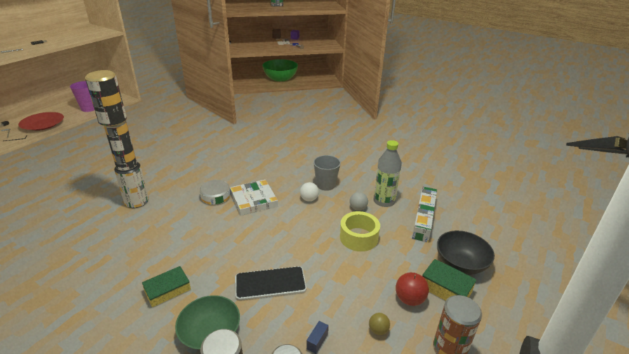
The range from the camera to the cup seen at [326, 175] is forty-seven inches.
Looking through the camera, the sponge seen at [166, 286] is about thirty-five inches away.
The distance from the camera to the ball seen at [359, 201] comes out to forty-five inches.
The point at [299, 307] sits thirty-five inches from the camera.
